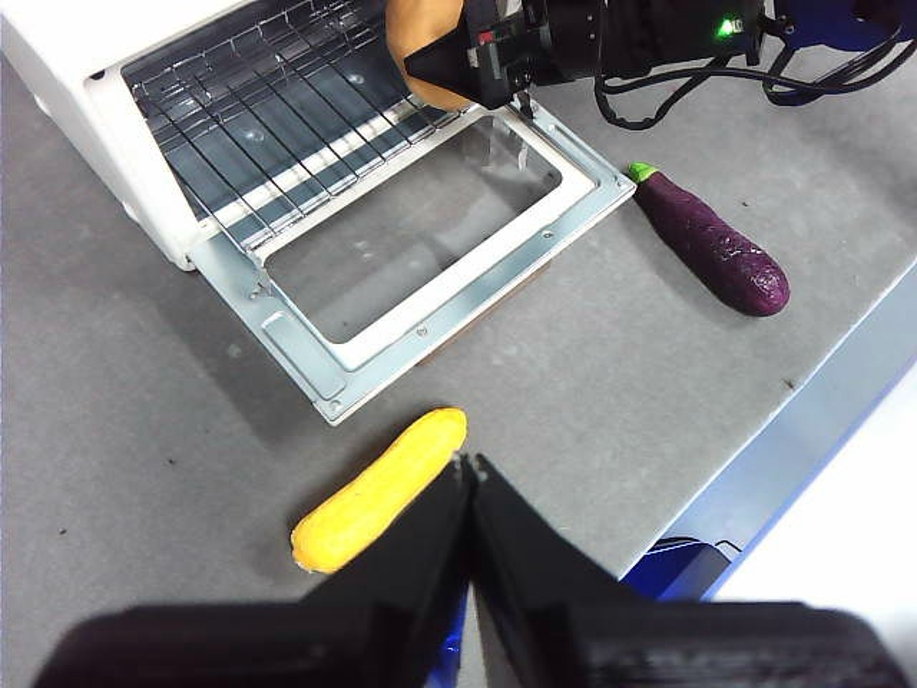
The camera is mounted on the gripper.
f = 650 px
TCP correction for the tan potato at (419, 43):
Left: 33 millimeters / up: 106 millimeters
axial distance tip to the yellow corn cob:
231 millimeters
the dark purple sweet potato at (712, 244) fingertip range:
423 millimeters
forward gap from the jaw tips along the tool axis to the tan potato at (419, 43):
358 millimeters
L/R of the yellow corn cob w.r.t. gripper:
Left
